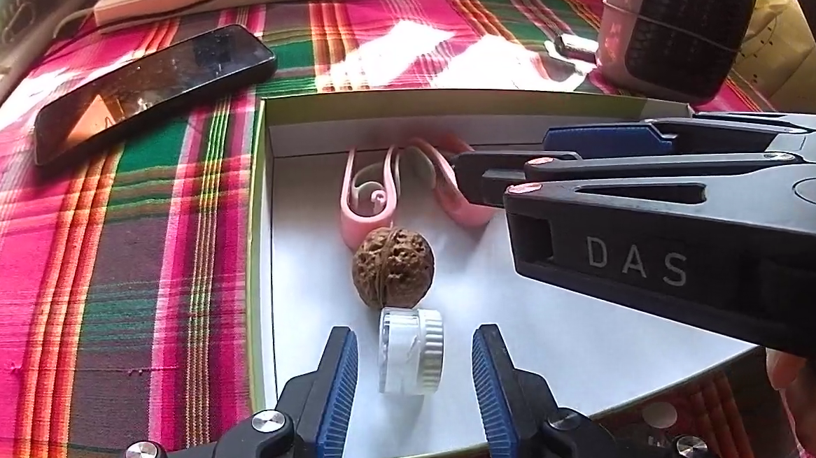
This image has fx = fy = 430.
Tap the walnut on its left side, camera view. Does the walnut end up closer or farther, relative to the phone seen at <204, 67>?
farther

Suppose the image were accidentally flipped left-to-right. On which side of centre would the phone then be, right or left?
right

If the gripper ignored the item closer to the image's top edge, which of the white cap seen at <411, 335> or the phone would it pick?
the white cap

